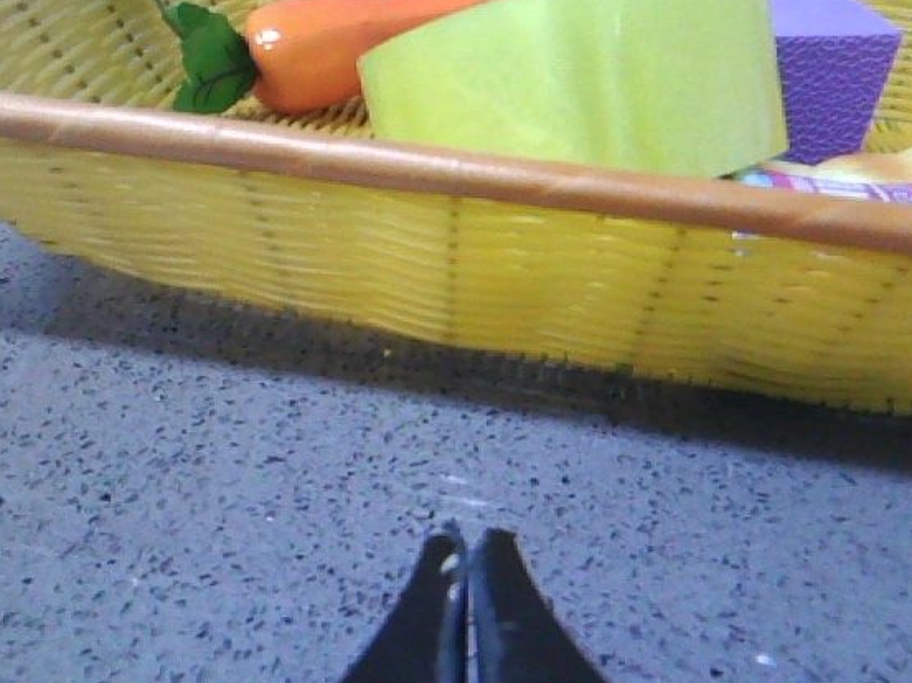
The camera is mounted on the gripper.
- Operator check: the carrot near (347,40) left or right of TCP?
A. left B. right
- A
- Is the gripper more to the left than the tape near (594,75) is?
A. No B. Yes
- B
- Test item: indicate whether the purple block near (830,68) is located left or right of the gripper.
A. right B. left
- A
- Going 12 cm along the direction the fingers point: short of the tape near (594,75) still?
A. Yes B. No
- B
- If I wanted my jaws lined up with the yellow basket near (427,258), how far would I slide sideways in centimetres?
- 0.8 cm left
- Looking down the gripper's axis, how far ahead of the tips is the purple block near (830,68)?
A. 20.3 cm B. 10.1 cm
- A
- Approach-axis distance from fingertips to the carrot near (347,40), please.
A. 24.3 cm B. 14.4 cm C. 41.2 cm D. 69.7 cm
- A
